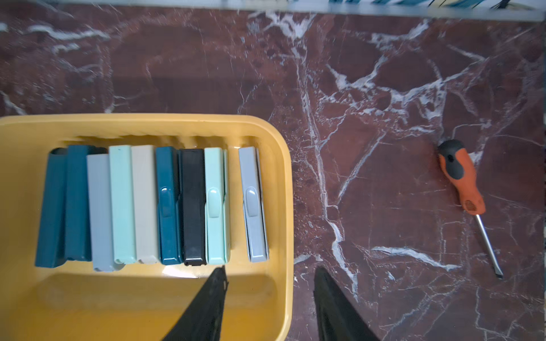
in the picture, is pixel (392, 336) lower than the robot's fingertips yes
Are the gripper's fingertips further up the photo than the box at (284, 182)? no
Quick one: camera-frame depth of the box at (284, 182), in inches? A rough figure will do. roughly 8 in
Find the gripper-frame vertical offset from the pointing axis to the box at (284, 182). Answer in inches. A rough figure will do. down by 1 in
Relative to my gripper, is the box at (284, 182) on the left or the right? right
